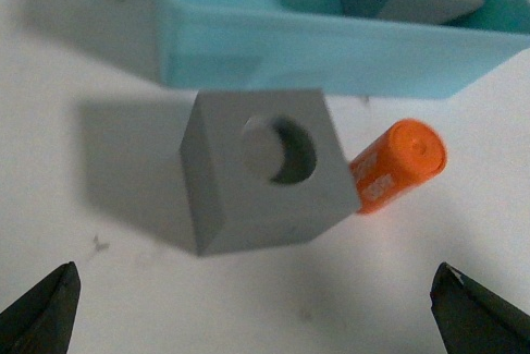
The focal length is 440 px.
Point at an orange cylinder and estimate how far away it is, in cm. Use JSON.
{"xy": [407, 156], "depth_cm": 29.7}
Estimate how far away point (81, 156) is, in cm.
33.2
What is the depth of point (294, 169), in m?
0.29
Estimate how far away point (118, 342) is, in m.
0.28
